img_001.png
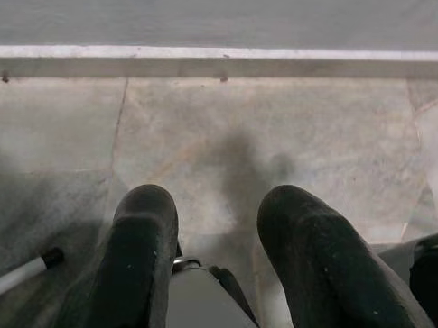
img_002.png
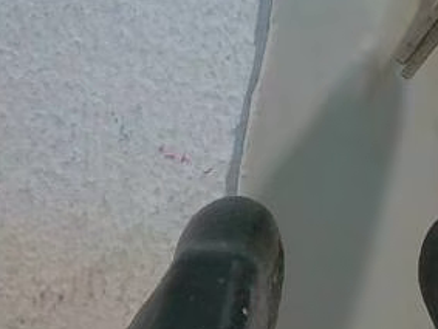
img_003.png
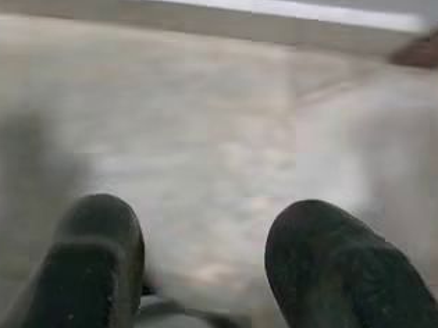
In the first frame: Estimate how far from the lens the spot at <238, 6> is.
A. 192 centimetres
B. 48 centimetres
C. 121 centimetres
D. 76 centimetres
B.
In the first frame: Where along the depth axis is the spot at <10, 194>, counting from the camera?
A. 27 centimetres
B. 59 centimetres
B.
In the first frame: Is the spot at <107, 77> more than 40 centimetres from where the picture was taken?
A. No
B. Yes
B.
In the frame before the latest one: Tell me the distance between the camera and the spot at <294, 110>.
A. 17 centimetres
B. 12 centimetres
A.
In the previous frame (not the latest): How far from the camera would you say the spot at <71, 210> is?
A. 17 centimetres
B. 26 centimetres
A.
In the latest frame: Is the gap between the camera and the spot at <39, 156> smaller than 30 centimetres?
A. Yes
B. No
B.
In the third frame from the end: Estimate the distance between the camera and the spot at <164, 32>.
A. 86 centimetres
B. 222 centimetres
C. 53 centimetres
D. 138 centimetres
C.
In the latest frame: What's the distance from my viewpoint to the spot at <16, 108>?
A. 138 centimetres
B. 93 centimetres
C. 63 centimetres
C.
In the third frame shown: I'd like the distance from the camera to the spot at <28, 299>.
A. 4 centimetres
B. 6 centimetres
B.
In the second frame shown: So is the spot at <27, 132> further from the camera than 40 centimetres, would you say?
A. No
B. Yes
A.
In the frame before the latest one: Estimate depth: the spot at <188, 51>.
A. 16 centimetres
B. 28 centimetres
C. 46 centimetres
A.
